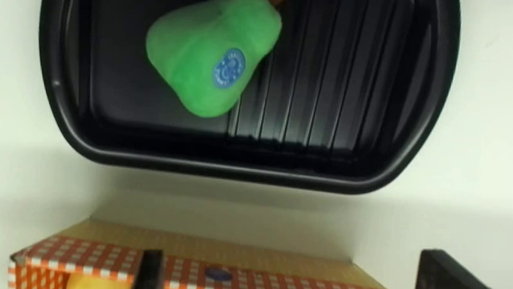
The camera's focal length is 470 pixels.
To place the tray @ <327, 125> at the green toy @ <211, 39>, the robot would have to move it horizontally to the left in the image.
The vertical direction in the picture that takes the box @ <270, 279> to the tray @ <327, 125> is up.
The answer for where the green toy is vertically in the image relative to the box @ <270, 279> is up.
